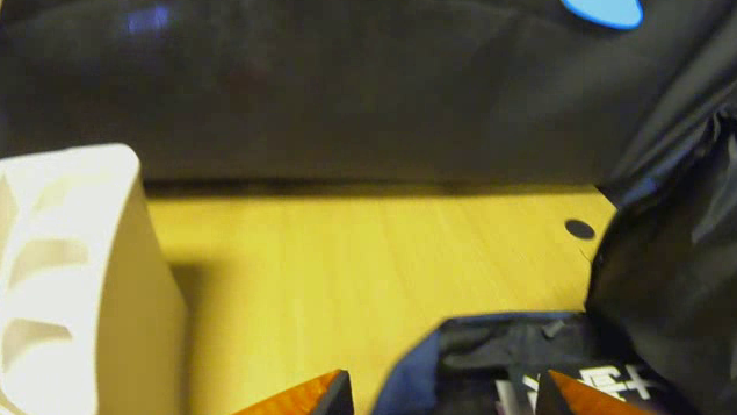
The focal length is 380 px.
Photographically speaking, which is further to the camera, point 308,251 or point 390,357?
point 308,251

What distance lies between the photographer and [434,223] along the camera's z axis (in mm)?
523

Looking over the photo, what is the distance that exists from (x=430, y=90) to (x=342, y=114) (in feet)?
0.335

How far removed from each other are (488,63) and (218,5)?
0.300 metres

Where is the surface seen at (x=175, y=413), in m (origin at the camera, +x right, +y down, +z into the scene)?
(-0.189, 0.200, 0.255)

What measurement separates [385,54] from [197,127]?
8.61 inches

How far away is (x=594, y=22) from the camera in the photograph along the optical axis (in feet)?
1.148

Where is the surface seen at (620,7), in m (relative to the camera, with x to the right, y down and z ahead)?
(0.303, -0.307, 0.332)

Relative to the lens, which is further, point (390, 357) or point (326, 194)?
point (326, 194)

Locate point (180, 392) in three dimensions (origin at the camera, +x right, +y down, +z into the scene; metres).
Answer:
(-0.192, 0.190, 0.281)

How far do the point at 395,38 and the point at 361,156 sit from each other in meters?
0.165

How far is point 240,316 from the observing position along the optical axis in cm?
38.0

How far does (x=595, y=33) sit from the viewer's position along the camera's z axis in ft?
1.183

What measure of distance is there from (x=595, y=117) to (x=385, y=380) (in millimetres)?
496

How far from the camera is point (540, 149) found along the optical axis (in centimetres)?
49.4

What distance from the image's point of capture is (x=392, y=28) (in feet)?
1.096

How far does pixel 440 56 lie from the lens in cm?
36.6

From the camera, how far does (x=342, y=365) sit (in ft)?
1.144

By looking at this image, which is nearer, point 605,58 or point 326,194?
point 605,58

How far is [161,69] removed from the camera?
31.0 cm

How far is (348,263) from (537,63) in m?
0.367
